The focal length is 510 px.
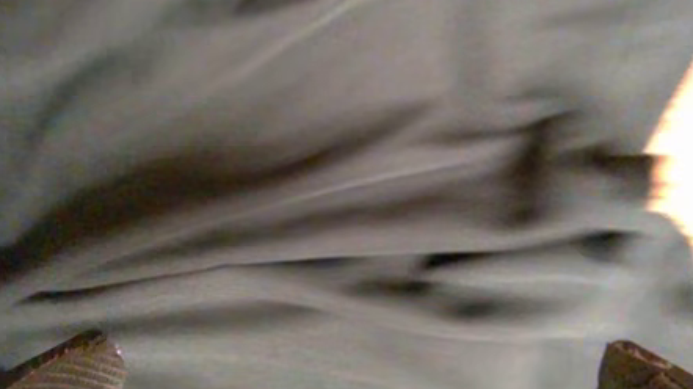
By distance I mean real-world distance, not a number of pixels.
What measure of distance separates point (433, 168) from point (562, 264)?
0.319 ft

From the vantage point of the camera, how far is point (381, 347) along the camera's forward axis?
0.258 m

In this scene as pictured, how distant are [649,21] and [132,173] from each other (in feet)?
0.810

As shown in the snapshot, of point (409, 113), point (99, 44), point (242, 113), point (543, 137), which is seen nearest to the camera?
point (99, 44)

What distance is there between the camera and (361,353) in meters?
0.256

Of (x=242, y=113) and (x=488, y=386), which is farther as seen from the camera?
(x=488, y=386)

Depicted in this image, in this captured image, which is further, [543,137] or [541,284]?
[541,284]

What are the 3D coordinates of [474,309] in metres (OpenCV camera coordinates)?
(0.067, 0.060, 0.266)

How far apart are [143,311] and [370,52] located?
14.3 centimetres

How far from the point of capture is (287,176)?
8.46 inches

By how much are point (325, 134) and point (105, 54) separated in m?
0.087

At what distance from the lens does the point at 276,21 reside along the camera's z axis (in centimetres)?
19.3

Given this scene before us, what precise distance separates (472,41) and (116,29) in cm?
14.2

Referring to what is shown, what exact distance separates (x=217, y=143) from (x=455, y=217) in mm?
116

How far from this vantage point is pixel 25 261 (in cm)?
19.6

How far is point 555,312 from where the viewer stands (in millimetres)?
283

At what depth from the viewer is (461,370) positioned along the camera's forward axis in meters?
0.279

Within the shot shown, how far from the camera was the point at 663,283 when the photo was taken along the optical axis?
0.992 ft

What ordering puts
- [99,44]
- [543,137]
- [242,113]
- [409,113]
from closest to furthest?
[99,44], [242,113], [409,113], [543,137]

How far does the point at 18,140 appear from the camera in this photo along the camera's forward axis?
18.1 centimetres

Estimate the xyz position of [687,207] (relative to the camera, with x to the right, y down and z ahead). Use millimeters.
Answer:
(199, 8, 290)

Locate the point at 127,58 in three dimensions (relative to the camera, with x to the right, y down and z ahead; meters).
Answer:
(-0.078, -0.049, 0.183)

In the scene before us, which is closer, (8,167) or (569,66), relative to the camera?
(8,167)
